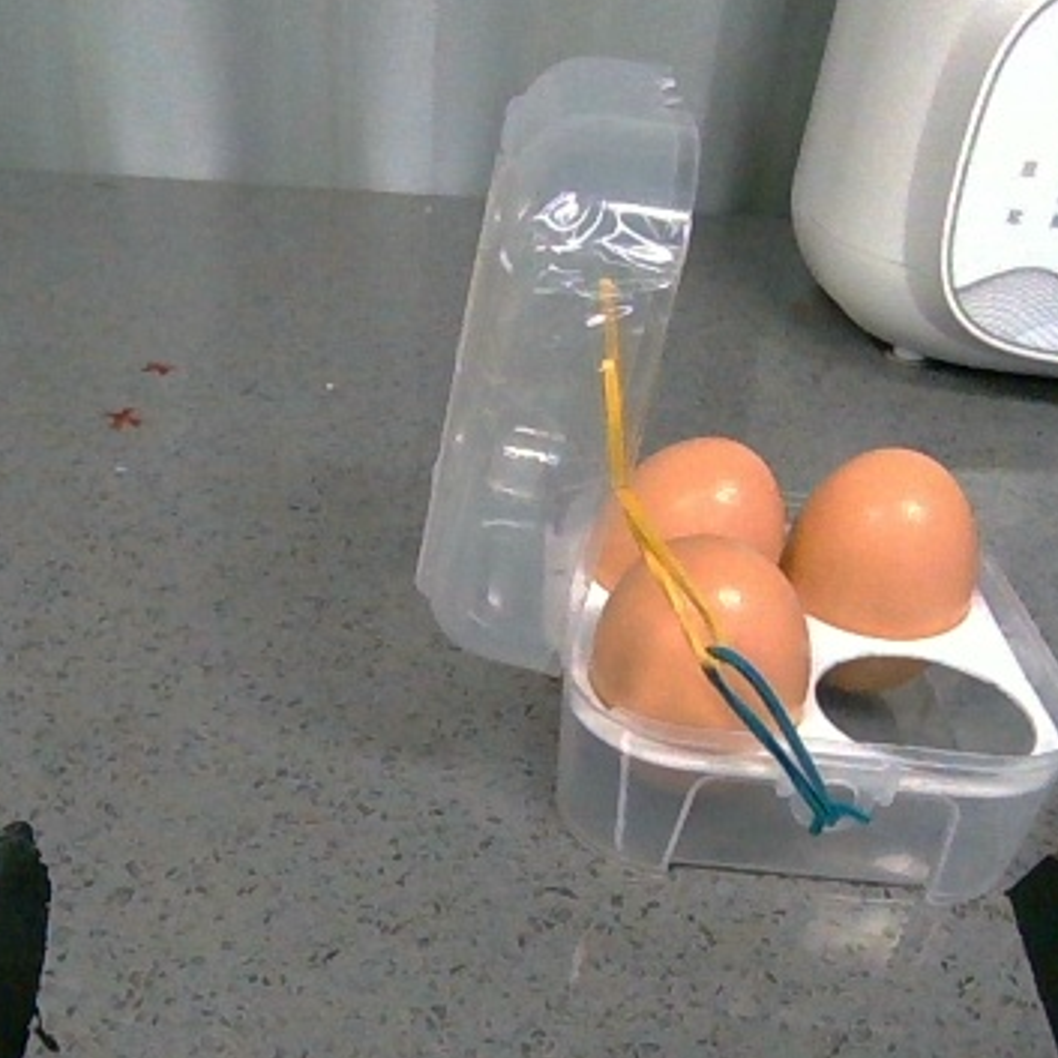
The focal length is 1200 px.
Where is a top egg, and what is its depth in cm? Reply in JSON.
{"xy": [885, 546], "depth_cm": 24.9}
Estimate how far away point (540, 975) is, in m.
0.21
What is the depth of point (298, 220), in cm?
63.9
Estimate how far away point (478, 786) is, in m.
0.25
